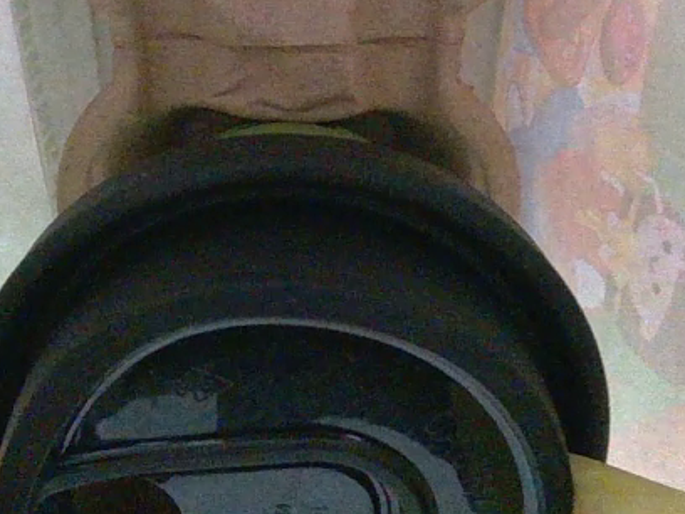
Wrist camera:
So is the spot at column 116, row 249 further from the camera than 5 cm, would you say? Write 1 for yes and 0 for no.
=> 1
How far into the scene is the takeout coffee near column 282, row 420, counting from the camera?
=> That's 7 cm.
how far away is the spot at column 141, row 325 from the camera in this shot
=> Looks like 7 cm.
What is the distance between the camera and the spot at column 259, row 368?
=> That's 7 cm.
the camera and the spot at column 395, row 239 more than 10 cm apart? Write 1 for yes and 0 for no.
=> 0
